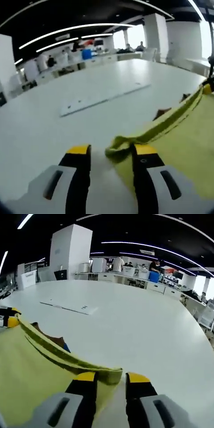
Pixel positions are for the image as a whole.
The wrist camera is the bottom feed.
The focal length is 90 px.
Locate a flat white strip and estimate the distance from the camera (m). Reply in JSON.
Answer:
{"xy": [68, 307], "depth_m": 0.306}

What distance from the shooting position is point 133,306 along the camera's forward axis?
34.8 centimetres

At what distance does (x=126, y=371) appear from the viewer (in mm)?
125

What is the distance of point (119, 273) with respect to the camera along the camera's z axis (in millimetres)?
2234

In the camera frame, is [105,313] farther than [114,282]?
No

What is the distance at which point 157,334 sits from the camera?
21.1 cm

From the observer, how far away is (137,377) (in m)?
0.083

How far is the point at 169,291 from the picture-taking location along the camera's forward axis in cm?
160.1

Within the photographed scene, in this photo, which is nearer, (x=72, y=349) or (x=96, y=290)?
(x=72, y=349)

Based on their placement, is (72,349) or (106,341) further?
(106,341)

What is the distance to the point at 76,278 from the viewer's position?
255.6 cm

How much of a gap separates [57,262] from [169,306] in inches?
120.41

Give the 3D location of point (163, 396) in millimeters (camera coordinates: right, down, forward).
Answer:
(44, 57, 45)

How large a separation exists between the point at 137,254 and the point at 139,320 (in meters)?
6.833

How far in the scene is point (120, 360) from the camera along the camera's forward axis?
0.473ft

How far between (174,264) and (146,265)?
6.599 feet

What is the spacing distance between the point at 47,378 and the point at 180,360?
24.3cm

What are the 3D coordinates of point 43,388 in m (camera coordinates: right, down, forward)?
(-0.091, 0.091, 0.081)
